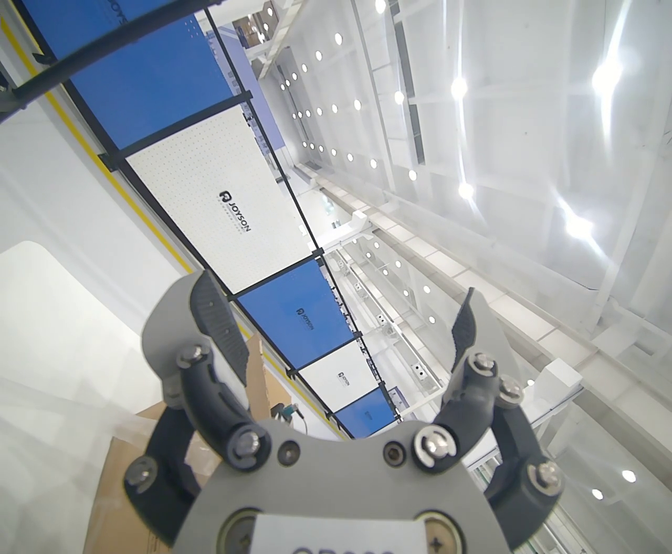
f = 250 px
**Question:** Between the point at (384, 338) and the lit ceiling at pixel (525, 157), what's the distance?
**Answer:** 560 centimeters.

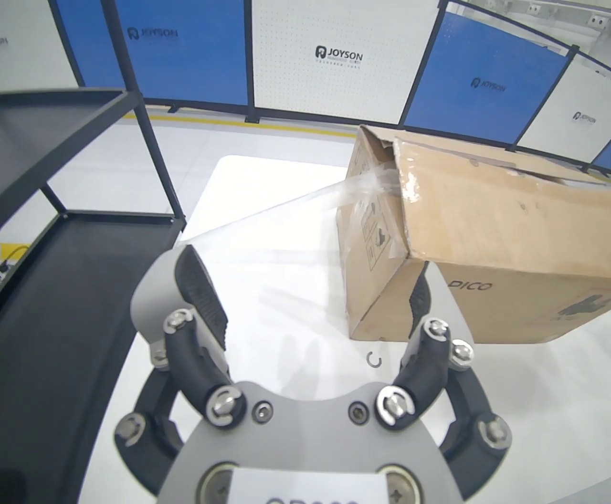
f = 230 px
**Question:** Between the point at (352, 110) and the point at (207, 312), what's the distance?
**Answer:** 255 centimeters.

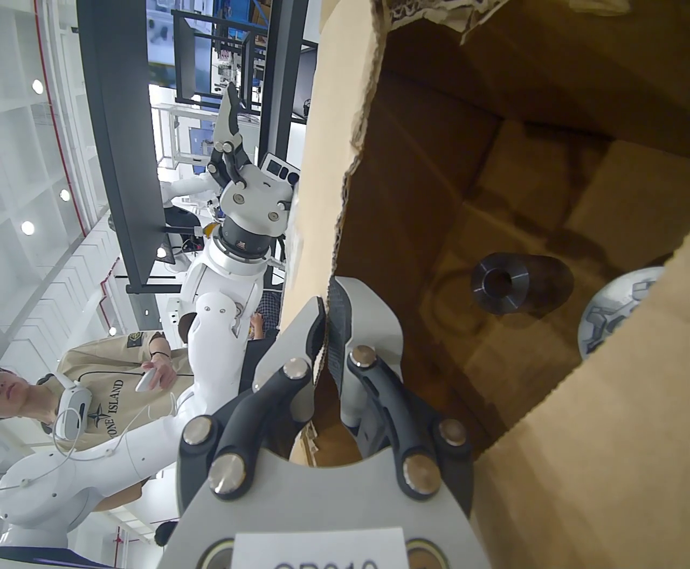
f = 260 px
**Question:** Between the dark metal cylinder at pixel (521, 284) and the point at (610, 123), what's the distance?
**Answer:** 10 centimeters.

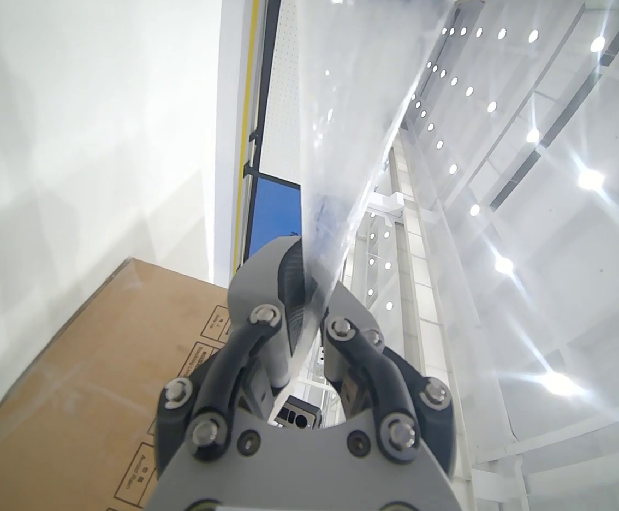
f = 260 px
**Question:** Between the point at (286, 198) and the point at (49, 102), what's the distance?
**Answer:** 252 centimeters.

